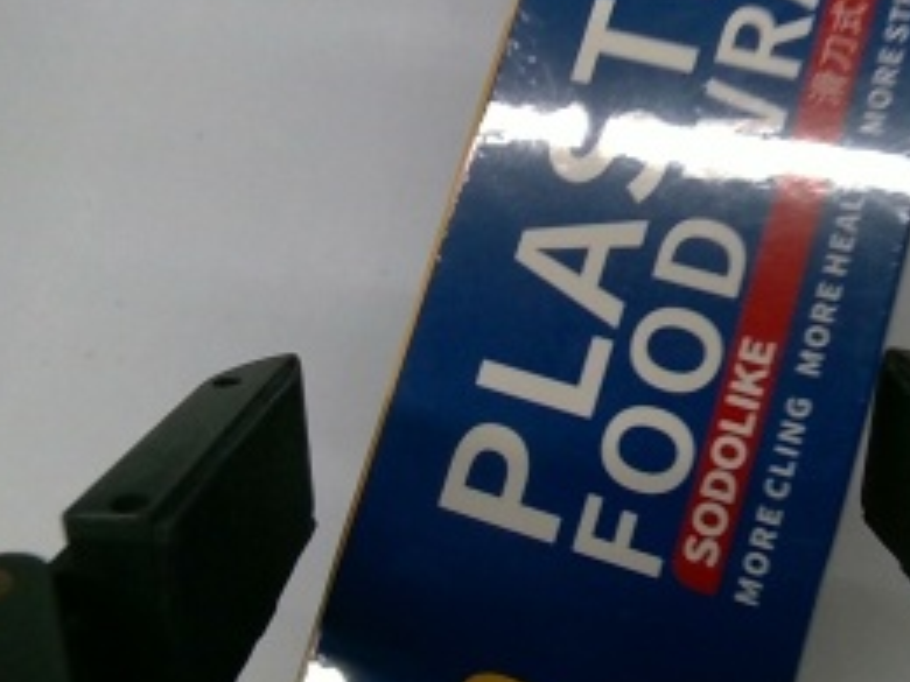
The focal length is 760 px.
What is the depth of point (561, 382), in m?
0.084
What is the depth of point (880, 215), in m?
0.082
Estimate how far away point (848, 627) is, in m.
0.125
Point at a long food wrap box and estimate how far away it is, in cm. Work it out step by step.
Location: (568, 610)
Edge pixels: (429, 287), (865, 404)
Apparent size = √((865 - 429)² + (404 - 287)²) = 451 px
Actual size ≈ 4.9 cm
Depth = focal length · actual size / apparent size = 760 · 4.9 / 451 = 8.3 cm
